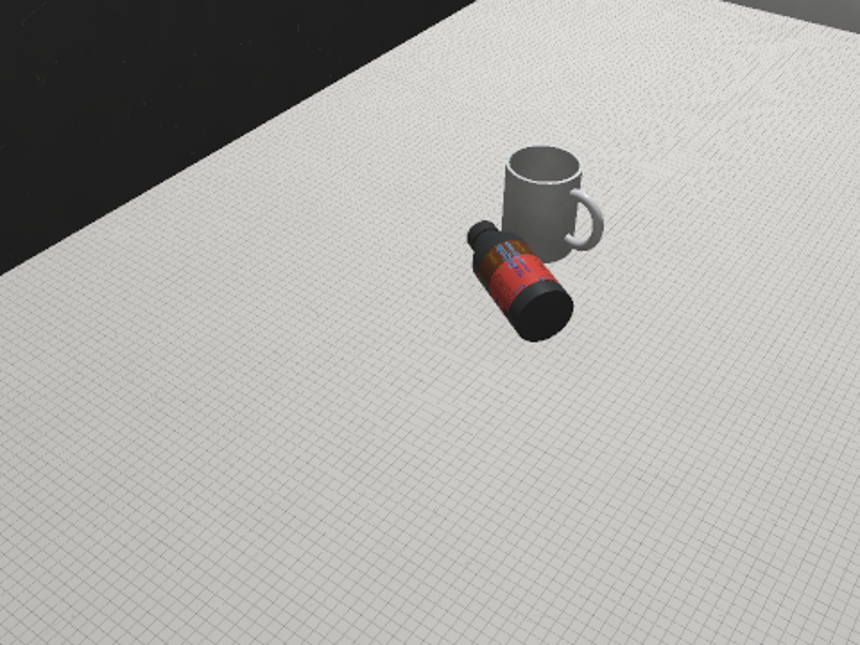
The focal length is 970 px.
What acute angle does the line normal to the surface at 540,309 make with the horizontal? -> 0°
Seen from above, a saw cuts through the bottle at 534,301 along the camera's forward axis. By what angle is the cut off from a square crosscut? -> 68°
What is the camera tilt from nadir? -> 50°
